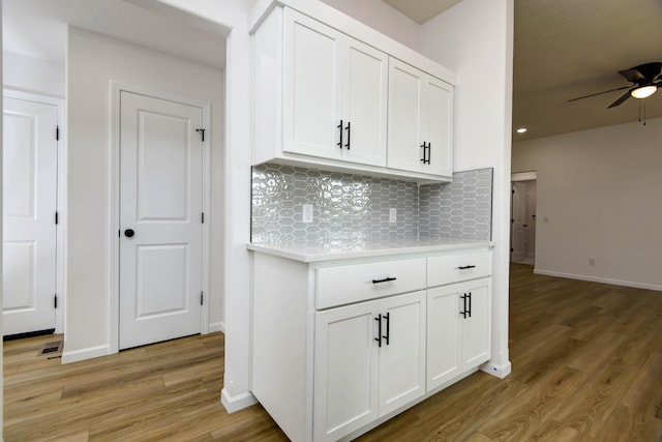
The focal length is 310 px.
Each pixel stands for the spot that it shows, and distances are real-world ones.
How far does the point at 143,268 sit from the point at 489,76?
10.1 ft

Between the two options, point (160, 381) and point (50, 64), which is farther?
point (50, 64)

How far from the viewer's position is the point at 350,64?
5.87 ft

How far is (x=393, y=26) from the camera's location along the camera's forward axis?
2535 mm

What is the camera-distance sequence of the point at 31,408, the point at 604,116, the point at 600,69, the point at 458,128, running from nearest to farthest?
the point at 31,408 < the point at 458,128 < the point at 600,69 < the point at 604,116

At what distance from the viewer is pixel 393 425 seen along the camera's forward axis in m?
1.66

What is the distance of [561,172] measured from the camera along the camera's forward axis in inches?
227

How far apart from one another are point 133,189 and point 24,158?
3.58 ft

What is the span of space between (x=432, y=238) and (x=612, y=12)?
2.30 meters

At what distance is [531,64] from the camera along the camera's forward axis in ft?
10.9

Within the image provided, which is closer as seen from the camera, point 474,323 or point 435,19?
point 474,323

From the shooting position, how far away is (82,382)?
6.75 feet

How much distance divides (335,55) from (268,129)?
1.88ft

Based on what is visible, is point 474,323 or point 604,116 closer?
point 474,323

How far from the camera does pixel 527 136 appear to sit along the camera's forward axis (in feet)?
19.7

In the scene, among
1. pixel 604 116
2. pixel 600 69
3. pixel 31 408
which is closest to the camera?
pixel 31 408

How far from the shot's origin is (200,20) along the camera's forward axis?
1.67 m

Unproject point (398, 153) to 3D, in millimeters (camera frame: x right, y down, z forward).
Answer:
(446, -443, 2059)

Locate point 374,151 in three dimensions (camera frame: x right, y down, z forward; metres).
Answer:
(0.27, -0.43, 1.93)

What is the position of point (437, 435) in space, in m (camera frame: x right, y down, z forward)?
(0.54, 1.09, 1.59)

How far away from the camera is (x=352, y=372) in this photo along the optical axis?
4.77ft

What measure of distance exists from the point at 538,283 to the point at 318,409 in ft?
17.1

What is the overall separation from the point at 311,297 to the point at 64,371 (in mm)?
2119
